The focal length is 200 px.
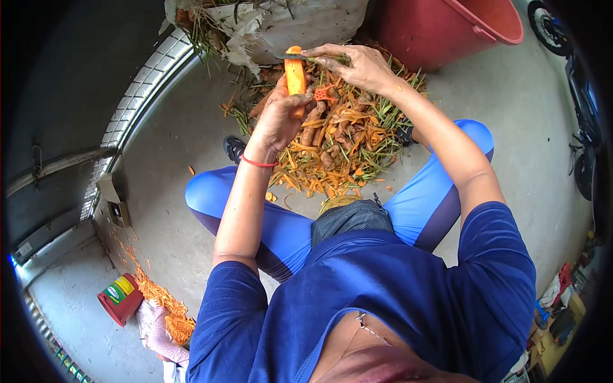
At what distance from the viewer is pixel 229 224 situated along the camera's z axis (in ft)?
1.006

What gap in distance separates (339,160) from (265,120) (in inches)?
19.57

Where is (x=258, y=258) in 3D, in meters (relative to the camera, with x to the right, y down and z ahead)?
(-0.113, 0.152, 0.427)

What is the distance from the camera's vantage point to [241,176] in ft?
0.999

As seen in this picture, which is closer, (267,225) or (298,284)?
(298,284)

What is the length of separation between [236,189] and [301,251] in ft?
0.720

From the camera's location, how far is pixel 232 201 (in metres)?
0.310

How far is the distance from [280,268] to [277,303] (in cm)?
20.9

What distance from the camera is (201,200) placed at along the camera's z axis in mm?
335

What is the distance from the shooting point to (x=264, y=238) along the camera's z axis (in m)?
0.404

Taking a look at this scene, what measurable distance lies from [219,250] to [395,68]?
84.1 cm

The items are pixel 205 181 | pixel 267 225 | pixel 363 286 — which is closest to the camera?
pixel 363 286

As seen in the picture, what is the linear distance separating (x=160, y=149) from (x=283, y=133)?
1.026 metres

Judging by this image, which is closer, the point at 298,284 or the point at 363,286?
the point at 363,286

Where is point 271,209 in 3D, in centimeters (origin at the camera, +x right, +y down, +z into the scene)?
(-8.2, 3.9, 44.1)

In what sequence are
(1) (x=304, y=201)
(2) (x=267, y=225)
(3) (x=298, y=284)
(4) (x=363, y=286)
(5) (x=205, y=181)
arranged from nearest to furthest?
(4) (x=363, y=286) → (3) (x=298, y=284) → (5) (x=205, y=181) → (2) (x=267, y=225) → (1) (x=304, y=201)

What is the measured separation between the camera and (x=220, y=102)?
30.88 inches

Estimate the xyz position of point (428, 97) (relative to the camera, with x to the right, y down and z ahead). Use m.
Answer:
(0.528, -0.416, 0.665)

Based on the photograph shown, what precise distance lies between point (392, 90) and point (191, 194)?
0.408 meters

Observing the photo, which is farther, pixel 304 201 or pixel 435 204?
pixel 304 201

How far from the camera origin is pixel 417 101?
24.6 cm

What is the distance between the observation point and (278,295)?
232mm

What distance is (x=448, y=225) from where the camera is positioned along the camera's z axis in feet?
1.179
